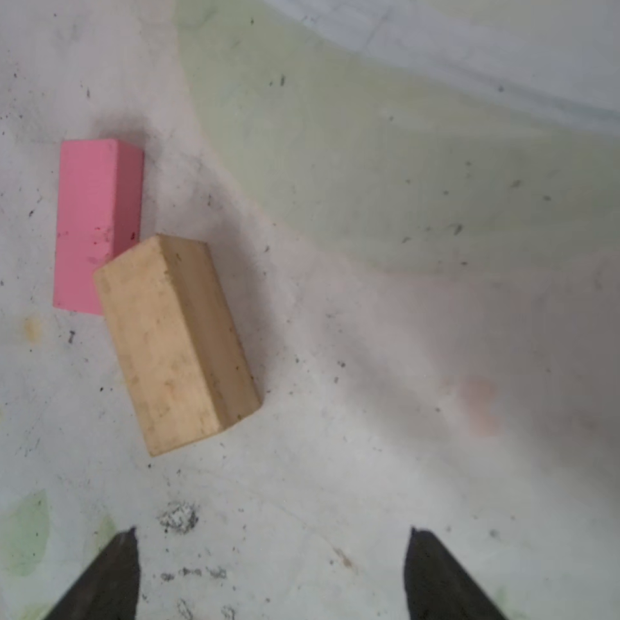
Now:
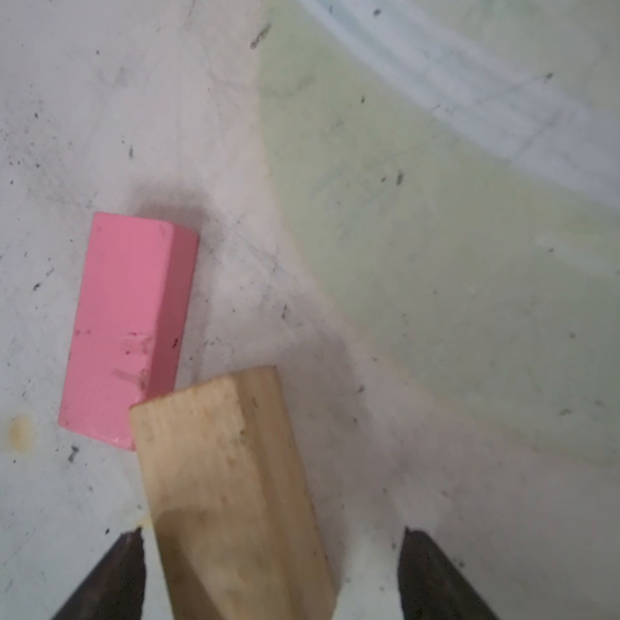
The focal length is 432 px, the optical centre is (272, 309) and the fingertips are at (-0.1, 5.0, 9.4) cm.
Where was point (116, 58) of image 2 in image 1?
[69, 17]
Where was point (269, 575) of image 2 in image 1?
[191, 365]
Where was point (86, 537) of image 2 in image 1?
[88, 396]
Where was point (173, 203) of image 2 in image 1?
[123, 128]
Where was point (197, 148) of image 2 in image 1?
[136, 81]
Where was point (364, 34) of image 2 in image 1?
out of view
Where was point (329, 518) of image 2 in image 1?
[252, 348]
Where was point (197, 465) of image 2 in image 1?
[139, 301]
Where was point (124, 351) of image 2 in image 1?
[92, 242]
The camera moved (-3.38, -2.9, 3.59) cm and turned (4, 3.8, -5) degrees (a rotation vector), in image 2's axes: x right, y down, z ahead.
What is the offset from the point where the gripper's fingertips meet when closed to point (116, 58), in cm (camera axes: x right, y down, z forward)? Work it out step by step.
Match in image 1: (69, 17)
Lens distortion: small
Without the rotation = (69, 17) rotated by (-4, -3.8, 5) degrees = (68, 34)
Parallax in x = 68 - 116 = -48 px
Pixels from centre = 68 - 272 = -204 px
Depth = (focal length * move right - pixels from centre * move ahead) / parallax = (432 * (-3.38) - (-204) * 3.59) / (-48) = (-1460.16 - (-732.36)) / (-48) = -727.8 / (-48) = 15.2 cm
Right of the camera ~ -5.5 cm
Down from the camera ~ -8.3 cm
From the fingertips = (right, down, depth) - fingertips = (-5.5, -8.3, 15.2) - (-0.1, 5.0, 9.4) = (-5.4, -13.3, 5.8) cm
If I closed now, would that point be between the fingertips? no
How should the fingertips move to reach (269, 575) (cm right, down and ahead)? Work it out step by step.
Match in image 1: (191, 365)
Lens distortion: small
Without the rotation = (191, 365) rotated by (-4, -3.8, 5) degrees = (154, 388)
Parallax in y = 388 - 575 = -187 px
Pixels from centre = 388 - 309 = 79 px
Depth = (focal length * move down - pixels from centre * move ahead) / parallax = (432 * (-2.9) - 79 * 3.59) / (-187) = (-1252.8 - 283.61) / (-187) = -1536.41 / (-187) = 8.2 cm
Right of the camera ~ 0.0 cm
Down from the camera ~ 4.7 cm
From the fingertips = (right, down, depth) - fingertips = (0.0, 4.7, 8.2) - (-0.1, 5.0, 9.4) = (0.1, -0.3, -1.2) cm
If I closed now, would that point be between the fingertips? yes
